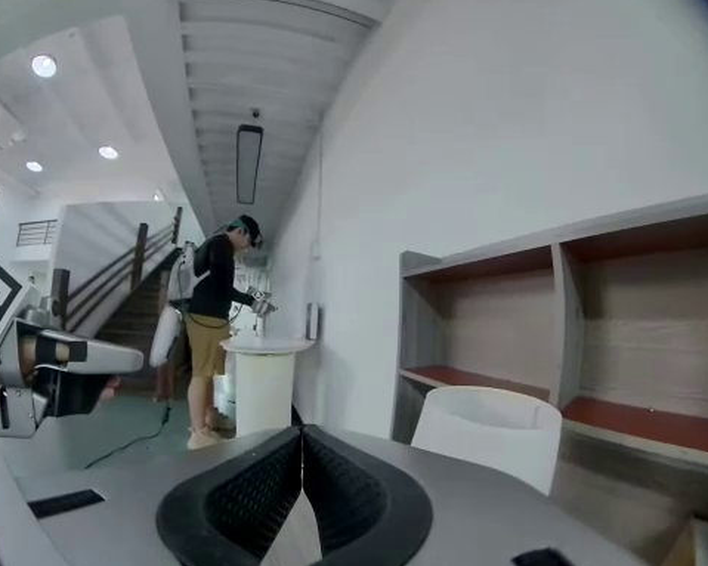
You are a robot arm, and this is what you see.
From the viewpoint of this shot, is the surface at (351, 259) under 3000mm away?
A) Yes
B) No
A
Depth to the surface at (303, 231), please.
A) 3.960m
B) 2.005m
B
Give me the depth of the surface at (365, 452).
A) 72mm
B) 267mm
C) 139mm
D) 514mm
A
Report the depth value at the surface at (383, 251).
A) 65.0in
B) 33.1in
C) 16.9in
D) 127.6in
B
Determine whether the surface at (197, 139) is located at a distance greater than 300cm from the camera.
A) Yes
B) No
B
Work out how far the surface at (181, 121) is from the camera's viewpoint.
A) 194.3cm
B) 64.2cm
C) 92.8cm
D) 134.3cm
D
